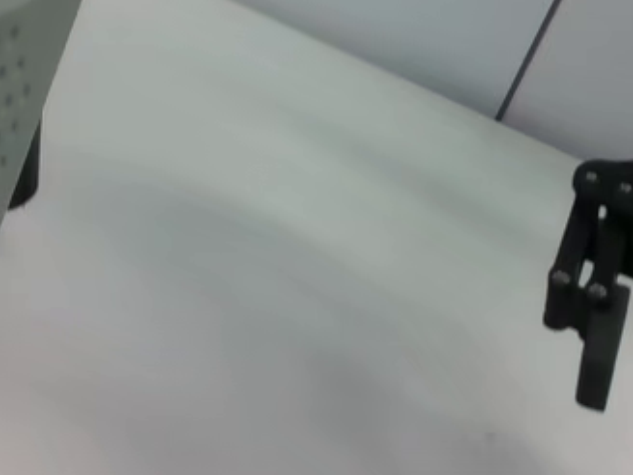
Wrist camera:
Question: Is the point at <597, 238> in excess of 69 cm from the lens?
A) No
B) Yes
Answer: A) No

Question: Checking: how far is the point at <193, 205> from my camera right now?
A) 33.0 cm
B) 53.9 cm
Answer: B) 53.9 cm

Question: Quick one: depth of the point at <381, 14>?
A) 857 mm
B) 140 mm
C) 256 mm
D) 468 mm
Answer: A) 857 mm

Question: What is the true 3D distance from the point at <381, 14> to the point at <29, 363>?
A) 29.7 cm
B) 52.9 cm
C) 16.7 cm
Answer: B) 52.9 cm

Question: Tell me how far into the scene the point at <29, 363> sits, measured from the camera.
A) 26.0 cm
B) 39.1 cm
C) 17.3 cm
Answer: B) 39.1 cm

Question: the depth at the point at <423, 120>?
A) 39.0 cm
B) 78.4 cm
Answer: B) 78.4 cm

